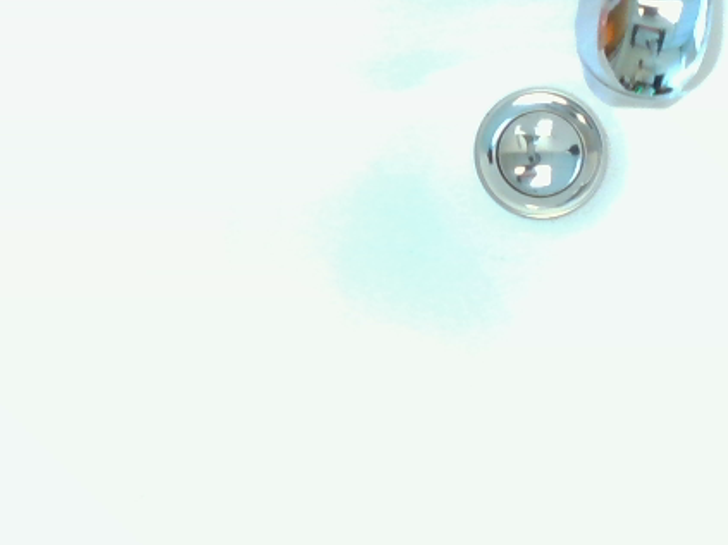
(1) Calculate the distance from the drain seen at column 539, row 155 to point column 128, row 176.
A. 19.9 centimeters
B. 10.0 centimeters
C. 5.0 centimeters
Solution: A
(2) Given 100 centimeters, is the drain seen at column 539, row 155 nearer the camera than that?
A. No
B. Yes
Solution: B
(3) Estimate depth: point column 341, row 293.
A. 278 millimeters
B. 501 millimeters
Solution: B
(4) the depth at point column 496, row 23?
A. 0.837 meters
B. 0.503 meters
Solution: B
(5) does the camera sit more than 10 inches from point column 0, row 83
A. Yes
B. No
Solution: A
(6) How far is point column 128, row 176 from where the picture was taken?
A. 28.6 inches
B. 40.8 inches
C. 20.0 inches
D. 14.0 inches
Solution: C
